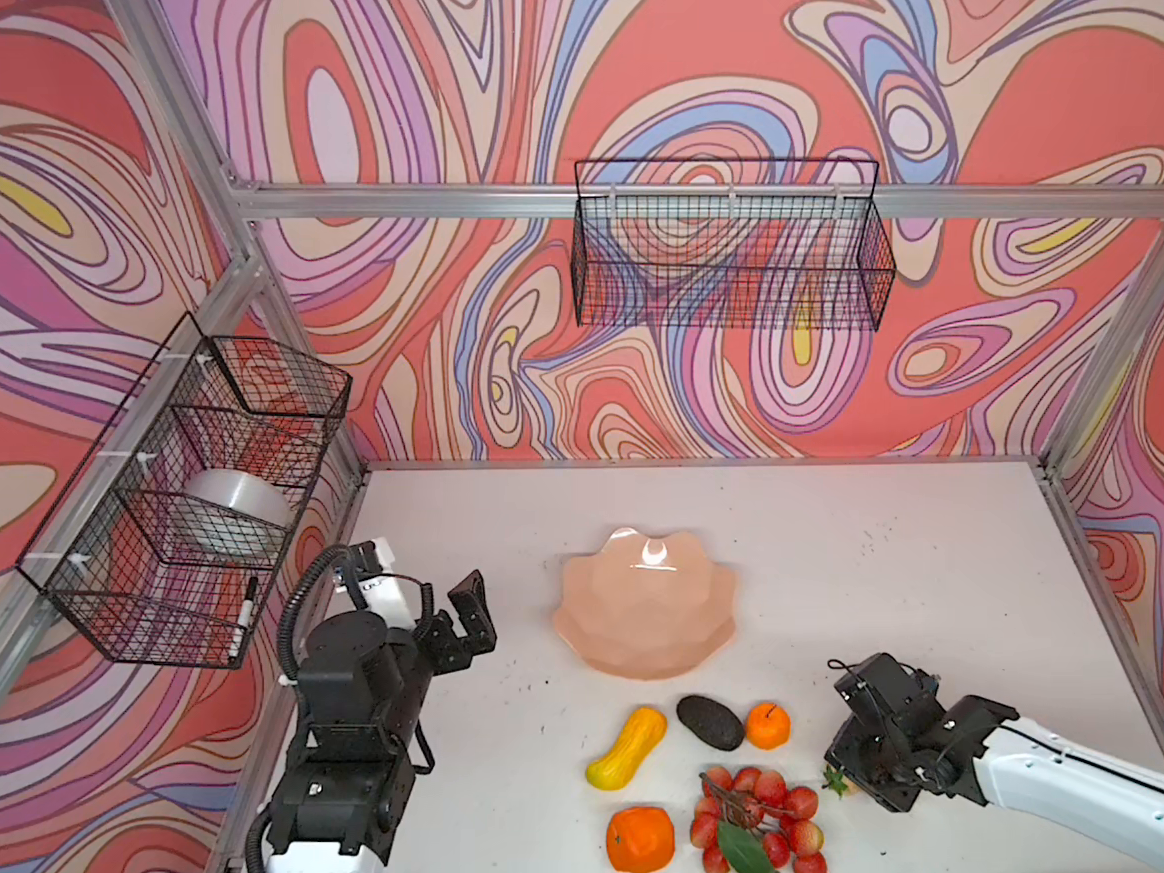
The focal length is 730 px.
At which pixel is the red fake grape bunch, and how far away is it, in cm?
(751, 823), 82.2 cm
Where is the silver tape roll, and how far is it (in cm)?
(244, 488), 76.1 cm
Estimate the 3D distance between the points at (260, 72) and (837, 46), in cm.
65.1
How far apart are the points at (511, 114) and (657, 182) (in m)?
0.19
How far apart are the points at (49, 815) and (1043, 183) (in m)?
1.28
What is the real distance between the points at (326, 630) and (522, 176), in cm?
64.8
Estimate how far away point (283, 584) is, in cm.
76.9
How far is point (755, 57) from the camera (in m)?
0.84
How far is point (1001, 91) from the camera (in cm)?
85.9
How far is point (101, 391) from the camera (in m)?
0.72
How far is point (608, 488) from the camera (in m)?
1.26
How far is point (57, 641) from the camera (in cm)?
67.5
